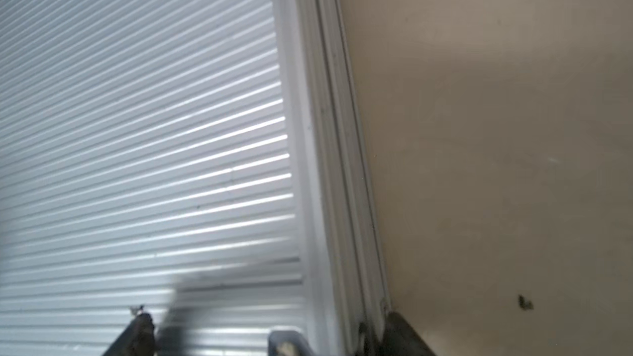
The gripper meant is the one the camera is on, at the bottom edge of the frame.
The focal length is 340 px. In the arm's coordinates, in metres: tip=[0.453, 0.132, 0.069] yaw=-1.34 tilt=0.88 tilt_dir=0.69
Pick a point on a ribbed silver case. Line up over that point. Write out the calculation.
Ribbed silver case: pixel (162, 177)
Where the gripper would land: (271, 340)
Error right in the picture ≈ -0.034 m
Error up in the picture ≈ 0.044 m
Picture right, in the arm's axes = (cos(yaw), sin(yaw)) = (cos(-1.34), sin(-1.34)) = (0.229, -0.973)
Picture up, in the arm's axes = (-sin(yaw), cos(yaw)) = (0.973, 0.229)
Move = error right × picture right + error up × picture up = -0.034 × (0.229, -0.973) + 0.044 × (0.973, 0.229) = (0.035, 0.043) m
Goal = tip + move = (0.453, 0.132) + (0.035, 0.043) = (0.488, 0.175) m
Distance to move = √(0.035² + 0.043²) = 0.055 m
Lined up before moving (within 0.02 m)? 0.055 ≥ 0.02, so no
